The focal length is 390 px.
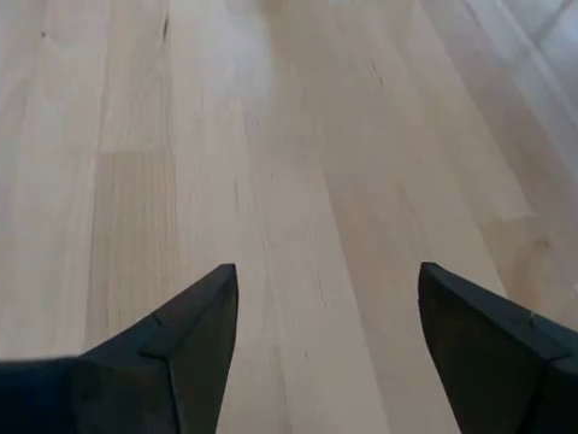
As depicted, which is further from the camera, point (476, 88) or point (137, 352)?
point (476, 88)

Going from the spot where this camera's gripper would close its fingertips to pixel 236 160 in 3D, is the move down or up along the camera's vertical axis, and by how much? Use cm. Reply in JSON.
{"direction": "up", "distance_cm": 5.5}

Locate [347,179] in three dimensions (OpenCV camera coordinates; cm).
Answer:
(3.9, -2.5, 25.9)

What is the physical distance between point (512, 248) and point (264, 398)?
0.18 meters

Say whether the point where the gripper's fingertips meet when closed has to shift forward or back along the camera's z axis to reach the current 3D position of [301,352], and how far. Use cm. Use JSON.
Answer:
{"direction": "forward", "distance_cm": 9.1}

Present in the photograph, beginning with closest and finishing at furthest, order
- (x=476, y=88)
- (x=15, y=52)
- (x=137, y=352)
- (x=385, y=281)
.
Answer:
(x=137, y=352) < (x=385, y=281) < (x=15, y=52) < (x=476, y=88)

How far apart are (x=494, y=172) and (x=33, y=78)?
329 millimetres

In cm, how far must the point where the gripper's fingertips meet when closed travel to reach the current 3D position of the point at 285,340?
10.4

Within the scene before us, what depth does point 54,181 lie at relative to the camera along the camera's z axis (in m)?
0.23

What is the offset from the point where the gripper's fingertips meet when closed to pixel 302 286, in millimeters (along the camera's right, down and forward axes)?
(-3, 20, 109)

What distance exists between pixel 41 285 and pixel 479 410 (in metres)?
0.20

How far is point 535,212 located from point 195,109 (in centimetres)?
24.4

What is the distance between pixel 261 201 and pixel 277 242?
1.14 inches

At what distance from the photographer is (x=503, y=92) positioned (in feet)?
1.07

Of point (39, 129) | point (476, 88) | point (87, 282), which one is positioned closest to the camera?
point (87, 282)

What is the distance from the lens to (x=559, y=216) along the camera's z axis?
10.48 inches

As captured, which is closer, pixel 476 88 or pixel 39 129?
pixel 39 129

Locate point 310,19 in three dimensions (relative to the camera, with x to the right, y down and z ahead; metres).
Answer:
(0.018, -0.171, 0.339)

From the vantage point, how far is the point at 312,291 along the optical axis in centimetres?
21.7

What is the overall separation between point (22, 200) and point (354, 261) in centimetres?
19.4

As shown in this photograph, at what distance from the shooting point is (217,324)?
0.256ft

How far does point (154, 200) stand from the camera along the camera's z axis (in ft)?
0.76

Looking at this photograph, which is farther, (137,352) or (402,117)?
(402,117)

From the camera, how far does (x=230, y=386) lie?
0.616 ft

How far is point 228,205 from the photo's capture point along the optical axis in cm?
23.7

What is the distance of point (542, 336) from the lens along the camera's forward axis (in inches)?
2.60

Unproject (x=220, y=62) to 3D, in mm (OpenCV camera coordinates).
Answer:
(-52, -118, 299)
